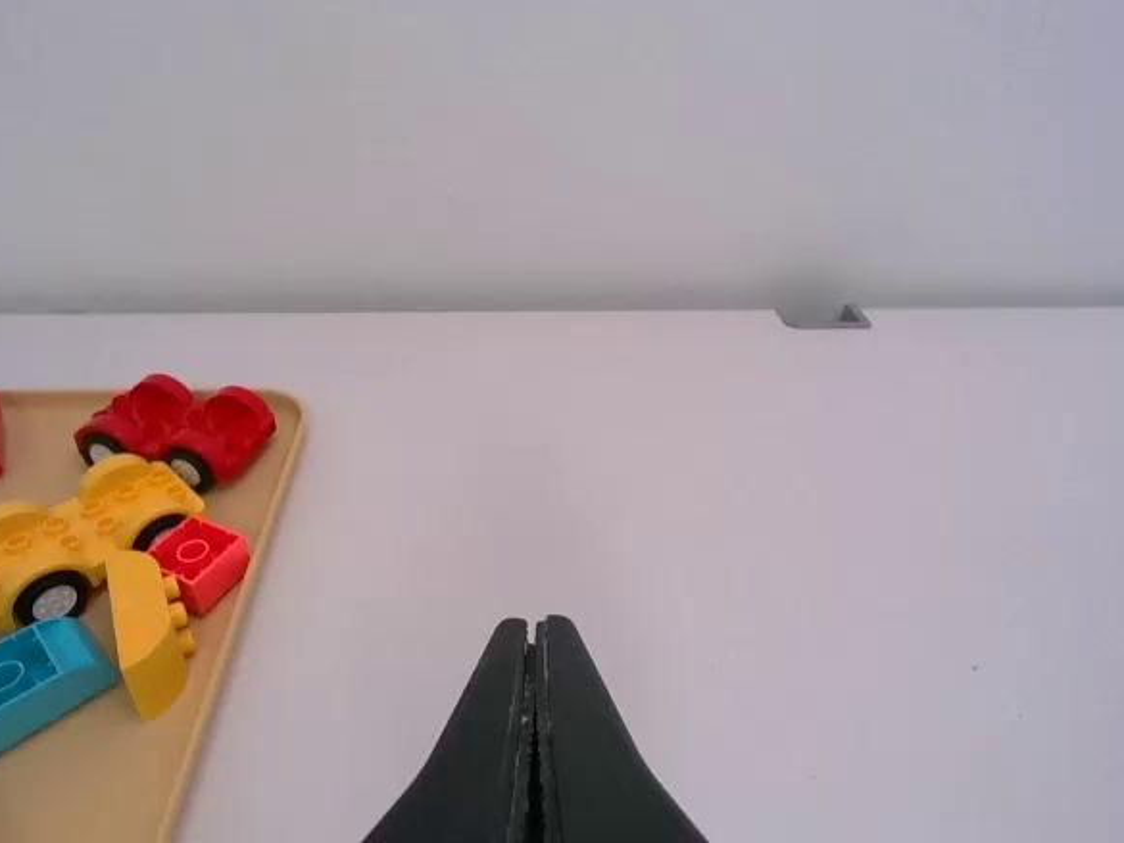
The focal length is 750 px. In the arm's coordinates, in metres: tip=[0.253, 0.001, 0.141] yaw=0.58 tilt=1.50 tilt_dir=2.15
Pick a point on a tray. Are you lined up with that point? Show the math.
Tray: at (106, 769)
Spot straight below the gripper: below the image
Offset right in the image ≈ -0.152 m
Offset up in the image ≈ 0.098 m
Image right, in the arm's axes = (cos(yaw), sin(yaw)) = (cos(0.58), sin(0.58)) = (0.836, 0.548)
Image up, in the arm's axes = (-sin(yaw), cos(yaw)) = (-0.548, 0.836)
Move = offset right × image right + offset up × image up = -0.152 × (0.836, 0.548) + 0.098 × (-0.548, 0.836) = (-0.181, -0.001) m
Goal = tip + move = (0.253, 0.001) + (-0.181, -0.001) = (0.072, 0.000) m
Distance to move = √((-0.181)² + (-0.001)²) = 0.181 m
Lined up (within 0.02 m)? 0.181 ≥ 0.02, so no
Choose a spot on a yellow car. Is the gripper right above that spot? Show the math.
Yellow car: at (50, 546)
Spot straight below the gripper: below the image
Offset right in the image ≈ -0.210 m
Offset up in the image ≈ 0.183 m
Image right, in the arm's axes = (cos(yaw), sin(yaw)) = (cos(0.58), sin(0.58)) = (0.836, 0.548)
Image up, in the arm's axes = (-sin(yaw), cos(yaw)) = (-0.548, 0.836)
Move = offset right × image right + offset up × image up = -0.210 × (0.836, 0.548) + 0.183 × (-0.548, 0.836) = (-0.276, 0.038) m
Goal = tip + move = (0.253, 0.001) + (-0.276, 0.038) = (-0.023, 0.039) m
Distance to move = √((-0.276)² + 0.038²) = 0.279 m
Lined up (within 0.02 m)? 0.279 ≥ 0.02, so no
